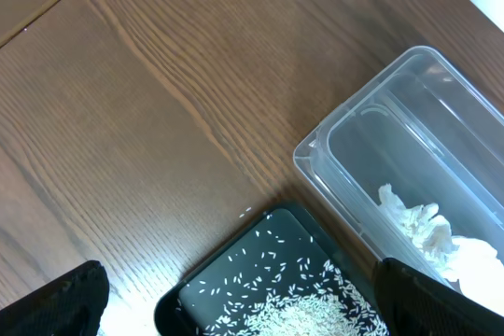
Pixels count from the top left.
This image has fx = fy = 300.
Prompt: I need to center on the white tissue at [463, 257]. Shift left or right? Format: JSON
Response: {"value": "right"}

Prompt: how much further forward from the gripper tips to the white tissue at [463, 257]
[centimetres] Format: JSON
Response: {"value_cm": 15.8}

